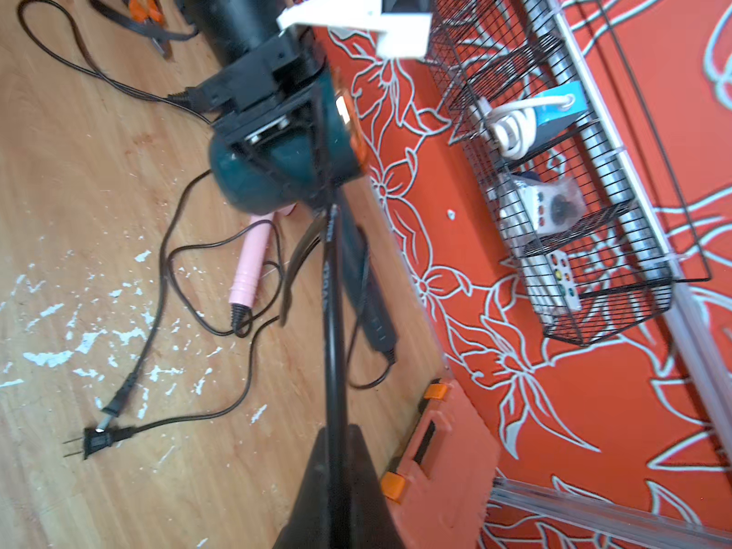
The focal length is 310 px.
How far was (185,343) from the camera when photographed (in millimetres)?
390

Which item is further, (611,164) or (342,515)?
(611,164)

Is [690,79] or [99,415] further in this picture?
[690,79]

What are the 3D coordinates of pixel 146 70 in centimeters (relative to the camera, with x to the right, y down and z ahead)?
(-34.2, -29.6, 44.1)

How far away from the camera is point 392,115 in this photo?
66.3cm

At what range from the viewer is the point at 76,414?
0.31 m

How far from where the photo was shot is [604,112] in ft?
1.41

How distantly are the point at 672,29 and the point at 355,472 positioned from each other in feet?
1.91

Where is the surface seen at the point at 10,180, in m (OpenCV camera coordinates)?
(-0.407, -0.100, 0.312)

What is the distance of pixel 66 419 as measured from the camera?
0.986 ft

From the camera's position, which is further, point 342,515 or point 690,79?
point 690,79

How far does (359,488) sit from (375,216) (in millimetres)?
649

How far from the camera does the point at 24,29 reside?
1.153 feet

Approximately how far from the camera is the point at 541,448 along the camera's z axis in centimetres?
67.9

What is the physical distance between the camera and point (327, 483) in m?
0.07

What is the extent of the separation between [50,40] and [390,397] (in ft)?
2.37

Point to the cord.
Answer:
(251, 366)

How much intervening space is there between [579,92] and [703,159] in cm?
20.7
